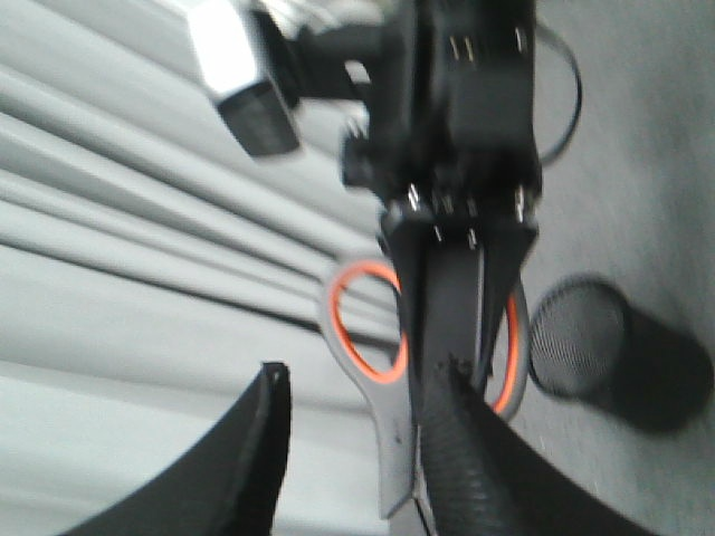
<question>distance camera the spot at 142,280
Reply in plain English.</question>
<answer>In camera coordinates, the spot at 142,280 has a depth of 24.3 in.</answer>
<question>The spot at 652,442 is less than 7 in from camera, true?</question>
<answer>No</answer>
<question>Tell me the distance from the viewpoint to the spot at 58,261. Reply in plain English.</question>
<answer>The spot at 58,261 sits 22.4 in from the camera.</answer>
<question>Between the spot at 689,321 and the spot at 31,160, which is nearer the lens? Reply in plain English.</question>
<answer>The spot at 31,160 and the spot at 689,321 differ in depth, and the closer of them is the spot at 689,321.</answer>
<question>what is distance of the spot at 440,27 to the camera
Reply in plain English.</question>
<answer>The spot at 440,27 has a depth from the camera of 7.5 in.</answer>
